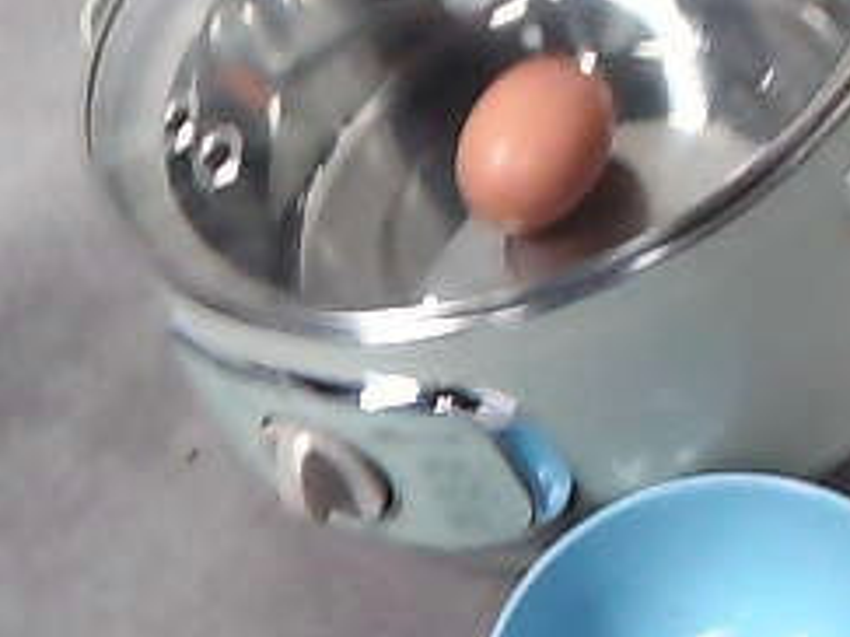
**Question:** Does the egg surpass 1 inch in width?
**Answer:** yes

